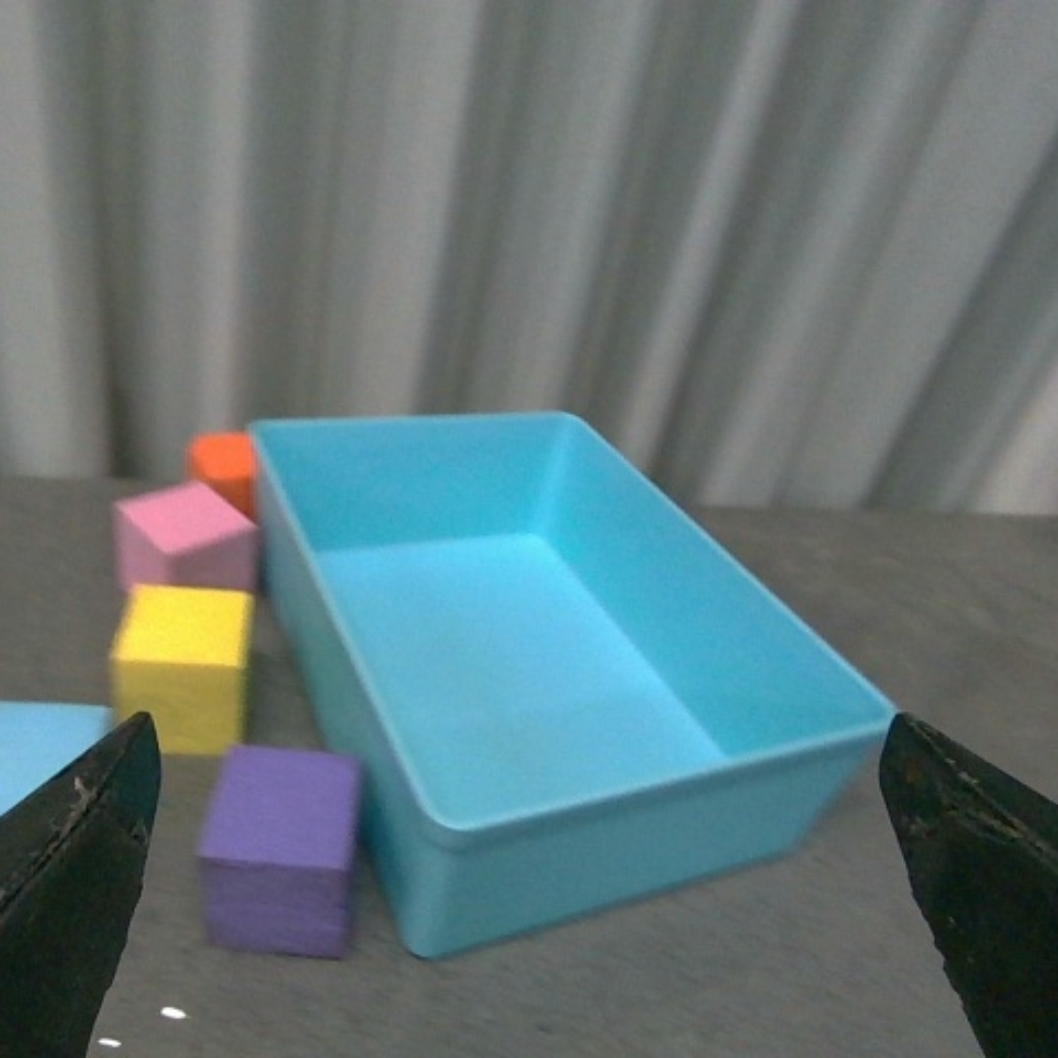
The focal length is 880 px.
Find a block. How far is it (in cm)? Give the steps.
Pixel: (181, 638)
Edge pixels: (172, 753), (186, 586)
Span in pixels = sqrt((186 - 172)^2 + (753 - 586)^2) = 168 px
Actual span ≈ 8.5 cm
Distance from the camera = focal length * actual span / span in pixels = 880 * 8.5 / 168 = 44.5 cm
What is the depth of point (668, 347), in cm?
70.2
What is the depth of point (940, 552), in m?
0.776
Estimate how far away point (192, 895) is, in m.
0.383
